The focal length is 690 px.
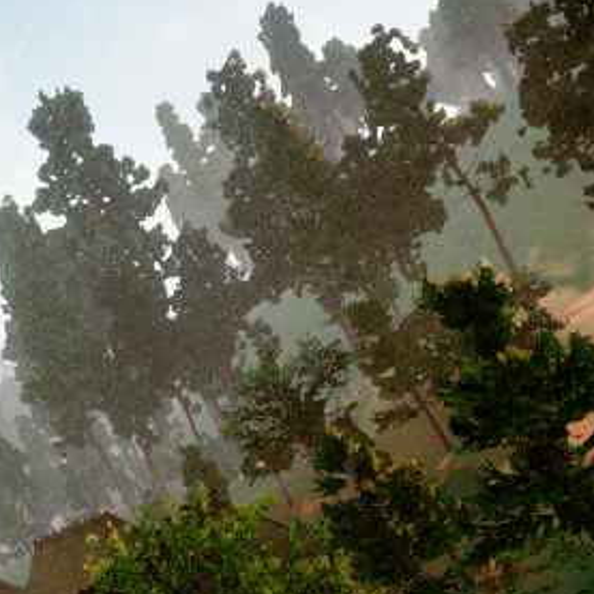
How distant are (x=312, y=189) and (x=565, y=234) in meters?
29.6

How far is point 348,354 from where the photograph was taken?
50.6m

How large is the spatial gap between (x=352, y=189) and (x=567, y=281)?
23370 mm

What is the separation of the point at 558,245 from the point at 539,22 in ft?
90.0

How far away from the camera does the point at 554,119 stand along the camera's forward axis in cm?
4950

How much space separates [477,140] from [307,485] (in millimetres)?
35046

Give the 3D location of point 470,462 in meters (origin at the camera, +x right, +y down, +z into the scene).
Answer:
(11.63, 11.88, 49.05)

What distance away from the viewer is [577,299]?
6818 cm

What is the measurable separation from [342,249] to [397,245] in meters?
5.71

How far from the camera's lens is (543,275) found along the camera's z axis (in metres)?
78.7

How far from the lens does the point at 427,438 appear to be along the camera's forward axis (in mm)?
61955

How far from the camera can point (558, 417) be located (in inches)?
783

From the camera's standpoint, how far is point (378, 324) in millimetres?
56182

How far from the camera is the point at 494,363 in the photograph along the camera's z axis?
2047 centimetres

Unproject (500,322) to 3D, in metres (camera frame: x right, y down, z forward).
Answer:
(5.21, 0.90, 19.55)

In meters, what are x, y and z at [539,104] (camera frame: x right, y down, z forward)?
(19.31, -15.24, 64.76)

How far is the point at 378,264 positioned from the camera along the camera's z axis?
243 ft
